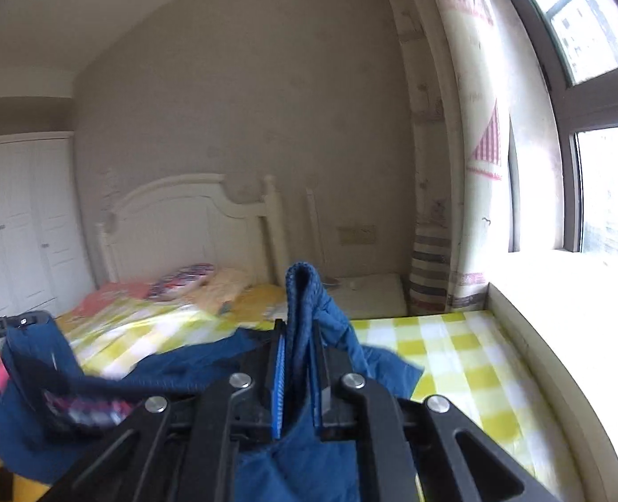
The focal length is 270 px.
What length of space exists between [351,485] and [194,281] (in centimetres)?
115.3

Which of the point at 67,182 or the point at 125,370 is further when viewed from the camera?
the point at 67,182

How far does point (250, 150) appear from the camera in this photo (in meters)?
1.306

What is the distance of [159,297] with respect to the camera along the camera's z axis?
1134 mm

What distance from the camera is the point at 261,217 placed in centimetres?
134.5

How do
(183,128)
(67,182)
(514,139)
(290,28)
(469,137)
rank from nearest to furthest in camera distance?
(469,137), (514,139), (290,28), (183,128), (67,182)

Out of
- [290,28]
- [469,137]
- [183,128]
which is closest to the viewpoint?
[469,137]

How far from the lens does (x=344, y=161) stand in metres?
1.211

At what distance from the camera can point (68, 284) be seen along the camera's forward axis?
160.2 cm

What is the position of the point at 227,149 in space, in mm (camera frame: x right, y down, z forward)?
(-423, -532, 1334)

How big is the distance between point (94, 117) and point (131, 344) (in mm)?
2071

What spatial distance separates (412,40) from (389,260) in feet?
3.235

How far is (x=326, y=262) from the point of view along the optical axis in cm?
134.1

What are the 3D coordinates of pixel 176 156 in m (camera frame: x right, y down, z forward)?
(-0.767, -0.560, 1.415)

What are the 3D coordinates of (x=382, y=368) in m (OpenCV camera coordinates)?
(0.120, 0.188, 0.407)

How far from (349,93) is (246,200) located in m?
0.735

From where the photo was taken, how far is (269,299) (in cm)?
122.9

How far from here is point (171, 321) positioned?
2.271ft

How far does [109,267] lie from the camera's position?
1728mm

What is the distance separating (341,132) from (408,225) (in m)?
0.522

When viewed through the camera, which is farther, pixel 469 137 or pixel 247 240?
pixel 247 240

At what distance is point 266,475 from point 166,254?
158.3 centimetres

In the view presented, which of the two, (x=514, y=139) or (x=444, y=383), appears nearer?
(x=444, y=383)
